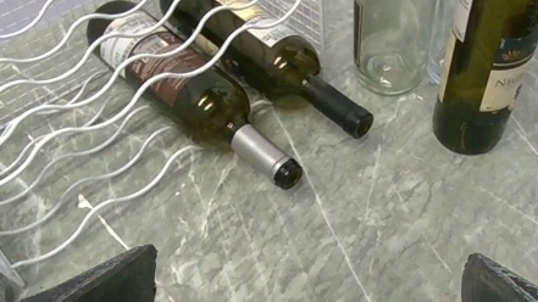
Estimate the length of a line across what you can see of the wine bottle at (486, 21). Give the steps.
Actual size: about 6.9 cm
Opposite edges: (456, 10), (536, 39)
Size in pixels = sqrt((536 - 456)^2 + (39 - 10)^2) = 85 px
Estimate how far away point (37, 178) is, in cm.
52.1
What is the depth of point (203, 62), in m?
0.509
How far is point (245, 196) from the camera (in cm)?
51.2
